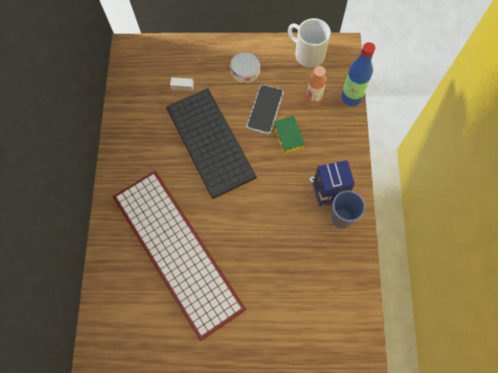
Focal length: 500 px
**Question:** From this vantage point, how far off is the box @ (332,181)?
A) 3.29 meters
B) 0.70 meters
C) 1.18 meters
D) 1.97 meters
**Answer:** C) 1.18 meters

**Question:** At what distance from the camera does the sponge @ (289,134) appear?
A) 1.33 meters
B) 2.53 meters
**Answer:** A) 1.33 meters

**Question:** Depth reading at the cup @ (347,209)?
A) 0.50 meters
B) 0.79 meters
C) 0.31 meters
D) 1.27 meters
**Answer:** D) 1.27 meters

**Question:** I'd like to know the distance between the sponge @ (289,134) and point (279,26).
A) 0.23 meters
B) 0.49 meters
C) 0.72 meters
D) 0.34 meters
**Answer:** C) 0.72 meters

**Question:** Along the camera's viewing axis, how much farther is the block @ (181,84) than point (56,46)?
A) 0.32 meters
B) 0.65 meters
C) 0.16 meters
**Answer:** A) 0.32 meters

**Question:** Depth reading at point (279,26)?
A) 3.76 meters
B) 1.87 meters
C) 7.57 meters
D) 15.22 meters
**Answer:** B) 1.87 meters

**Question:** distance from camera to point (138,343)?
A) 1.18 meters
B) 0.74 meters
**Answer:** A) 1.18 meters

